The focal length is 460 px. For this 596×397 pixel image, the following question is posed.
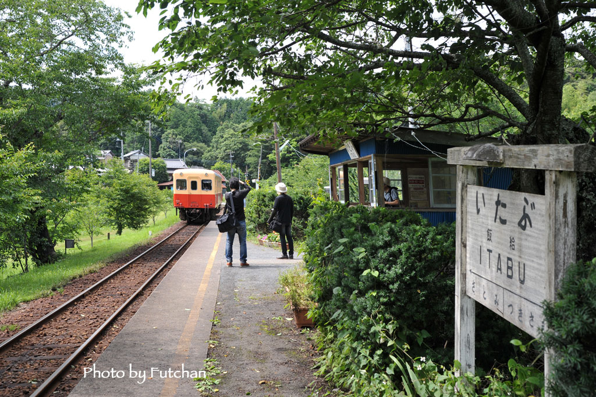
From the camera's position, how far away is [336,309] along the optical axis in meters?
4.98

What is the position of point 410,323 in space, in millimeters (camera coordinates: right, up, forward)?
(958, -1059, 3949)

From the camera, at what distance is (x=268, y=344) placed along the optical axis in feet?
17.9

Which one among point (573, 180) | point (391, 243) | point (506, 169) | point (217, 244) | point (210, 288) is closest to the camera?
point (573, 180)

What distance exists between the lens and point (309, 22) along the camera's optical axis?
16.7 feet

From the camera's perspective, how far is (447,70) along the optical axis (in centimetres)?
557

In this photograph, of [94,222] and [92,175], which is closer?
[92,175]

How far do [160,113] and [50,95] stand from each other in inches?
388

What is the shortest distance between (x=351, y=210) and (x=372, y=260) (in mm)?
1684

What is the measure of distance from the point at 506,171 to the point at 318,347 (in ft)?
21.5

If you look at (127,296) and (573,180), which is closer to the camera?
(573,180)

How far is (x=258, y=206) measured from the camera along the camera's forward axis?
19203 millimetres

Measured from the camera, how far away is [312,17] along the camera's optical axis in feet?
17.8

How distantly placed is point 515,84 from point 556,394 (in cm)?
803

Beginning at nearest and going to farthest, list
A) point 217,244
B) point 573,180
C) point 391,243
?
point 573,180 → point 391,243 → point 217,244

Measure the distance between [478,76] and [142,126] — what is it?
13.7m

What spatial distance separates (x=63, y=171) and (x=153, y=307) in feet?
30.9

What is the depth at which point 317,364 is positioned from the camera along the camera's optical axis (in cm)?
479

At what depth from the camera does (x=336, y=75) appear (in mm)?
4938

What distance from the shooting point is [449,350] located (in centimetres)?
392

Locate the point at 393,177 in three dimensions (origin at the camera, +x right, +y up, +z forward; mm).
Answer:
(2274, 498, 11031)

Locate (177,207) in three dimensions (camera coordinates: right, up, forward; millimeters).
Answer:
(-6980, -507, 26969)

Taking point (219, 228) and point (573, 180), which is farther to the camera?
point (219, 228)
